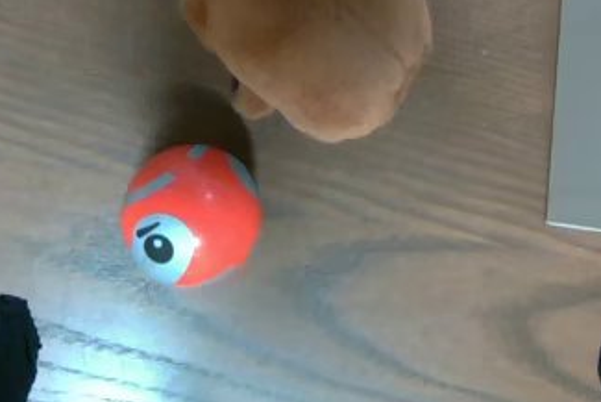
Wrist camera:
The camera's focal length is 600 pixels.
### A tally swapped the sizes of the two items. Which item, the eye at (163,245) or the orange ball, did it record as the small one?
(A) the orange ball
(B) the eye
(A) the orange ball

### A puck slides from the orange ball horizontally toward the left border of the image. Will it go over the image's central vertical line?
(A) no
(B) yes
(A) no

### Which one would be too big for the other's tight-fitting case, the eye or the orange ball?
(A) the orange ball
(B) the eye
(A) the orange ball

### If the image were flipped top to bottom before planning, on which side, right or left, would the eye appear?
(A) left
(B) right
(A) left

